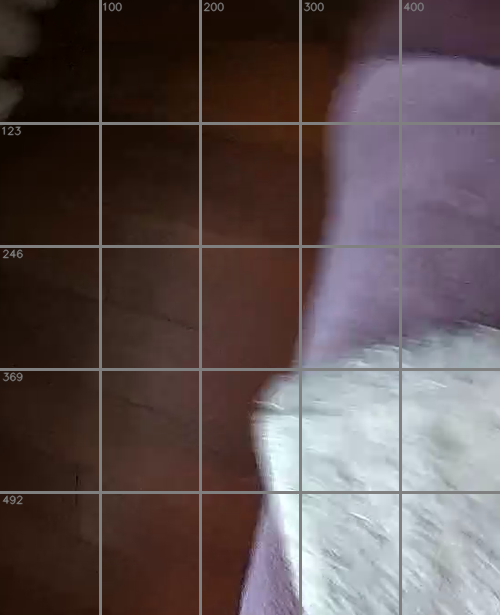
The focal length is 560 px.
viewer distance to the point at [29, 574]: 749 millimeters
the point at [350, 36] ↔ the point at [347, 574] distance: 532 millimeters
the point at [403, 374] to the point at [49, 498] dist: 700 millimeters
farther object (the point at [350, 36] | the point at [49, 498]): the point at [49, 498]
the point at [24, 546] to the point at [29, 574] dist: 51 millimeters
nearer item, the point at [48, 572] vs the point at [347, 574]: the point at [347, 574]
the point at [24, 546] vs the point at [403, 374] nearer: the point at [403, 374]
